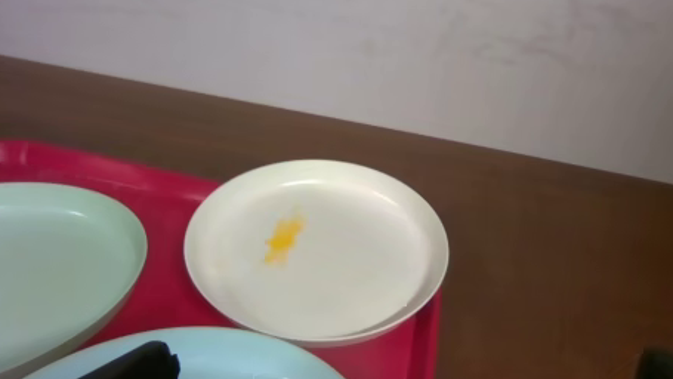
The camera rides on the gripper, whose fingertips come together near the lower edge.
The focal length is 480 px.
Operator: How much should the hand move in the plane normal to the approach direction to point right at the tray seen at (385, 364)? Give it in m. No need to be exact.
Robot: left by 0.01 m, then down by 0.15 m
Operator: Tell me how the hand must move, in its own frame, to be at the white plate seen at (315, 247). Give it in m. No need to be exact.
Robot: left by 0.07 m, then down by 0.12 m, then forward by 0.24 m
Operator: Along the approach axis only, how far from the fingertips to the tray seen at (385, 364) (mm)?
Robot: ~152 mm
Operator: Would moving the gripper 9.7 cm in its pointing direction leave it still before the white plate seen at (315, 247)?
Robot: yes
